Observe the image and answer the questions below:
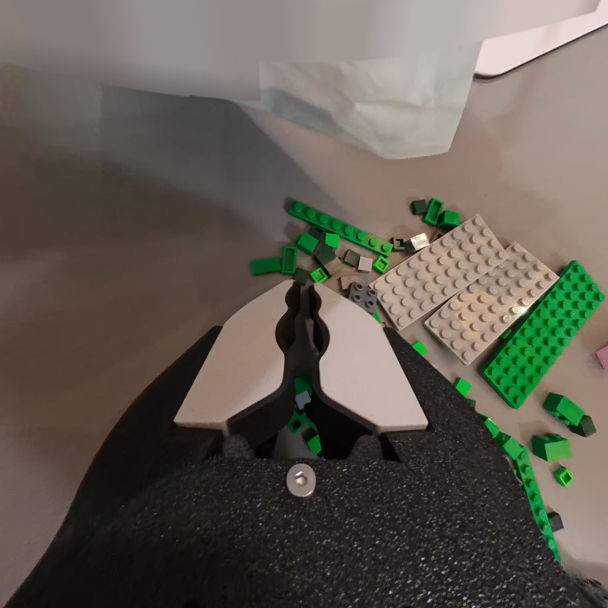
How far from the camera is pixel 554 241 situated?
6.56 inches

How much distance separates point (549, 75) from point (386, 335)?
0.238 meters

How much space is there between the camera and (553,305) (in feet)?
0.506

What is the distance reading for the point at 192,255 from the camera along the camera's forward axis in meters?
0.141

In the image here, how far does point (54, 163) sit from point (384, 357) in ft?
0.633

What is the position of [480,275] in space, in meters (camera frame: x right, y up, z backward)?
(0.104, 0.017, -0.150)

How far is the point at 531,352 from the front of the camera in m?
0.153

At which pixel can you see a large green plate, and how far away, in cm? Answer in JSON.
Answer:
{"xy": [543, 335], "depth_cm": 15.2}

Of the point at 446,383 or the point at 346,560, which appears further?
the point at 446,383

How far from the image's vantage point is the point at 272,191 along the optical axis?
149mm

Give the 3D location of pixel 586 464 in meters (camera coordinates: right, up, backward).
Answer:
(0.171, -0.097, -0.155)

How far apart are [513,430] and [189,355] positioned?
0.609 ft

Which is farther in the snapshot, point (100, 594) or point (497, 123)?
point (497, 123)

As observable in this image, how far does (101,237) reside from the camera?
13.7 cm

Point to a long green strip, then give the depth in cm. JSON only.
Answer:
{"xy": [338, 226], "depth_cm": 14.6}

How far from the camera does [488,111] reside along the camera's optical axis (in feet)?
0.557

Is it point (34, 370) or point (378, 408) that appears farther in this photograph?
point (34, 370)

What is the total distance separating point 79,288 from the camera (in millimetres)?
133

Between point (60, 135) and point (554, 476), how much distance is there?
1.121 ft
